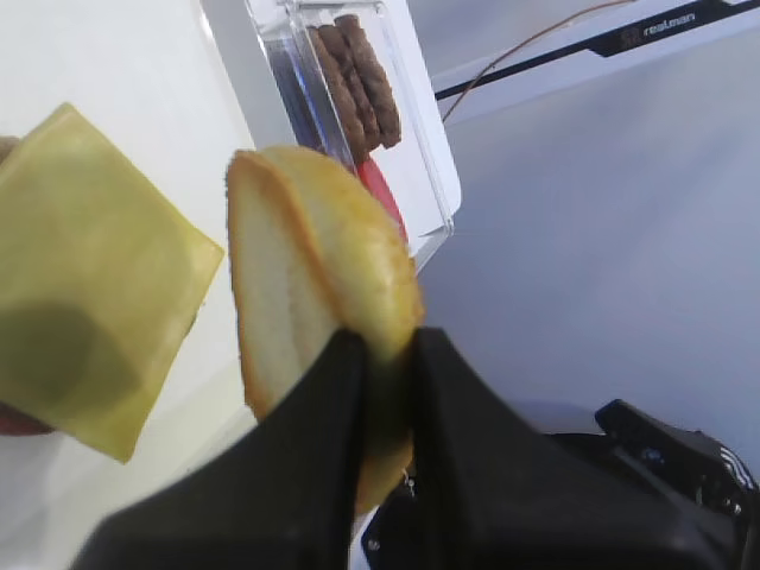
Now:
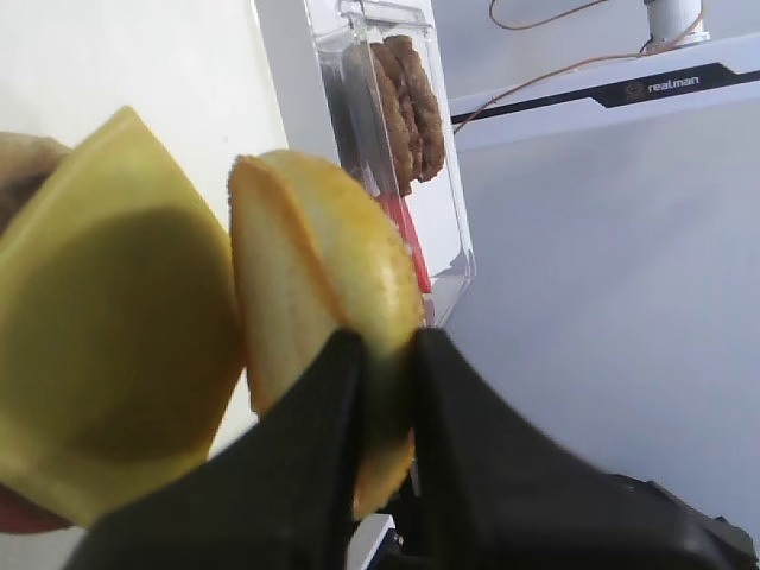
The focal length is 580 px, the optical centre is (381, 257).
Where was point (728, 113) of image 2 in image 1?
[743, 46]
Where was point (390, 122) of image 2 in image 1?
[335, 95]
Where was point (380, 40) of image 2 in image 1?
[331, 22]
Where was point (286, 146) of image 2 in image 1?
[248, 129]
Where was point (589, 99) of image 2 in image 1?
[586, 51]
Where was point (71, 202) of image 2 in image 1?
[23, 183]
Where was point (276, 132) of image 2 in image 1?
[235, 117]
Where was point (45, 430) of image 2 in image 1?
[19, 353]
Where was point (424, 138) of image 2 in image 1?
[376, 107]
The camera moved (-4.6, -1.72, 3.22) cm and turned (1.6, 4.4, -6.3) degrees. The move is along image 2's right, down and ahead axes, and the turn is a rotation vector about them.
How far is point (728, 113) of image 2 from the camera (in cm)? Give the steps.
Same point in image 1: (743, 46)
Lens distortion: small
Without the rotation = (743, 46) rotated by (-1.6, -4.4, 6.3) degrees = (700, 109)
Parallax in x = 700 - 728 = -28 px
Pixels from centre = 700 - 381 = 319 px
Depth = (focal length * move right - pixels from centre * move ahead) / parallax = (580 * (-4.6) - 319 * 3.22) / (-28) = (-2668 - 1027.18) / (-28) = -3695.18 / (-28) = 132.0 cm
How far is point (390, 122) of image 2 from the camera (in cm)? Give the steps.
Same point in image 1: (335, 95)
Lens distortion: small
Without the rotation = (335, 95) rotated by (-1.6, -4.4, 6.3) degrees = (308, 105)
Parallax in x = 308 - 390 = -82 px
Pixels from centre = 308 - 381 = -73 px
Depth = (focal length * move right - pixels from centre * move ahead) / parallax = (580 * (-4.6) - (-73) * 3.22) / (-82) = (-2668 - (-235.06)) / (-82) = -2432.94 / (-82) = 29.7 cm
